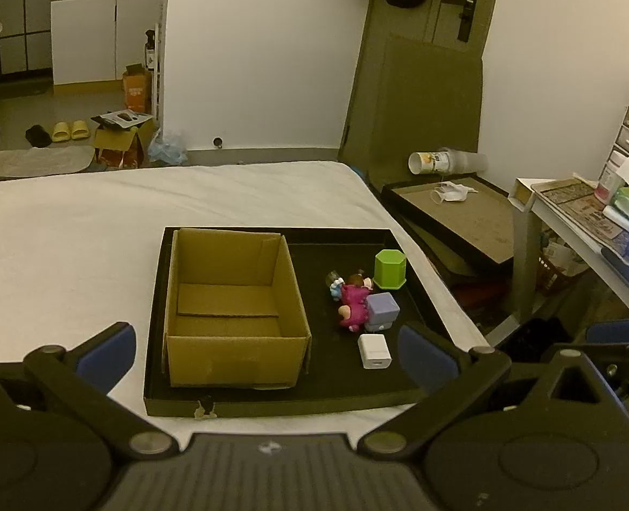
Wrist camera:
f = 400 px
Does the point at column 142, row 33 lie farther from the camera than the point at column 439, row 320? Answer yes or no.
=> yes
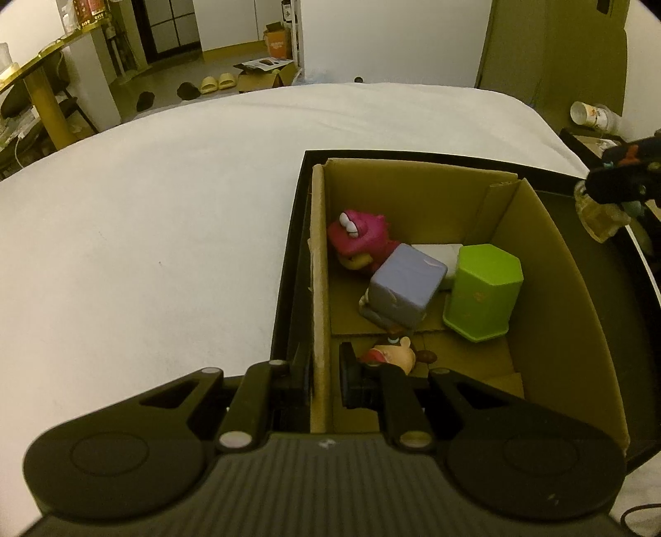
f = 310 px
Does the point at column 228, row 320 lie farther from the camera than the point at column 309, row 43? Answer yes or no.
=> no
